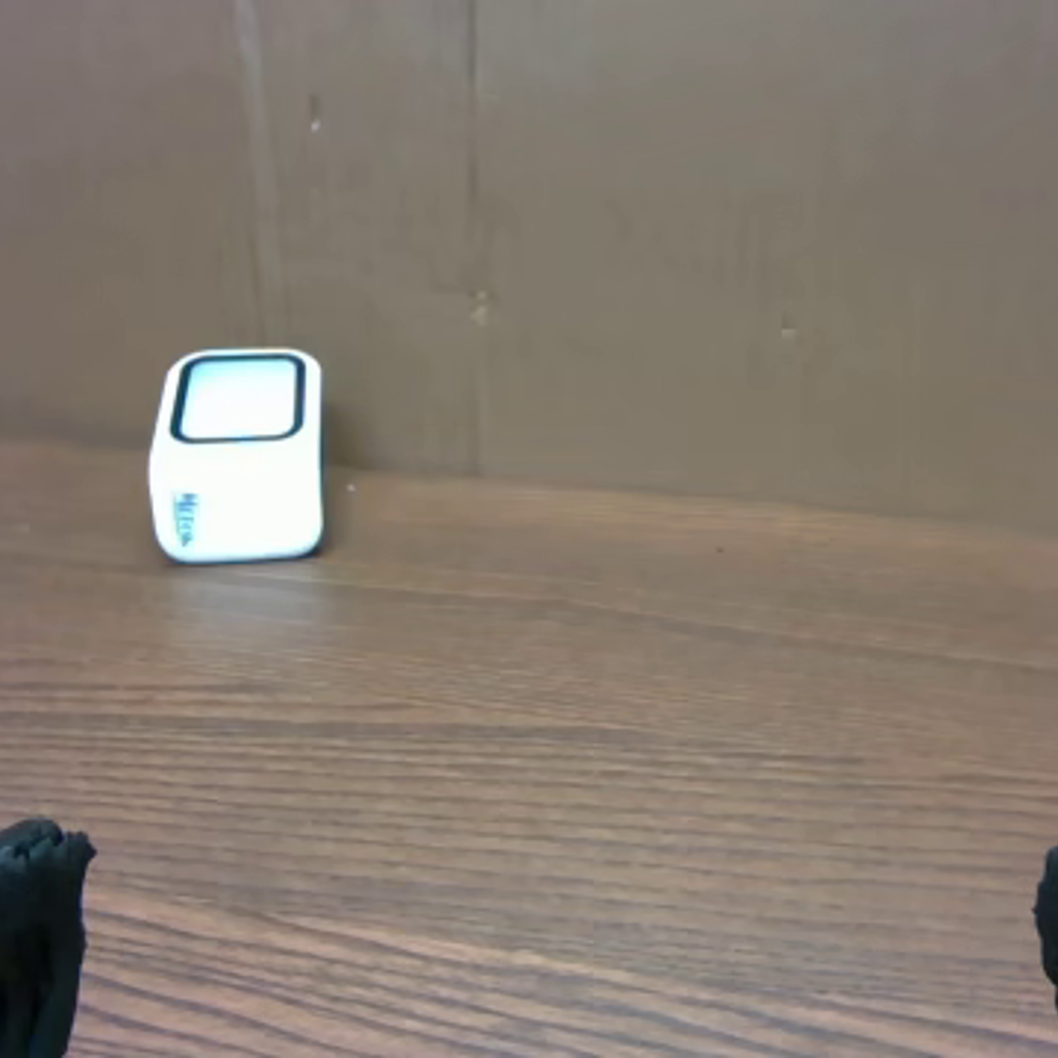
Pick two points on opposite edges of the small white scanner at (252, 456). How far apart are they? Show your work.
Actual size ≈ 8.8 cm
Opposite edges: (151, 456), (318, 456)
Size in pixels = 318 − 151 = 167 px
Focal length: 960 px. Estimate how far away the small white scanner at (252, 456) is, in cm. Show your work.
Distance = focal length × actual size / size in pixels = 960 × 8.8 / 167 = 50.6 cm
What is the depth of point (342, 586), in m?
0.51
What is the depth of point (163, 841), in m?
0.34
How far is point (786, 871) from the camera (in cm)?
34.0
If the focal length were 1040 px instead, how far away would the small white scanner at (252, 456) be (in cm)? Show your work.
Distance = focal length × actual size / size in pixels = 1040 × 8.8 / 167 = 54.8 cm
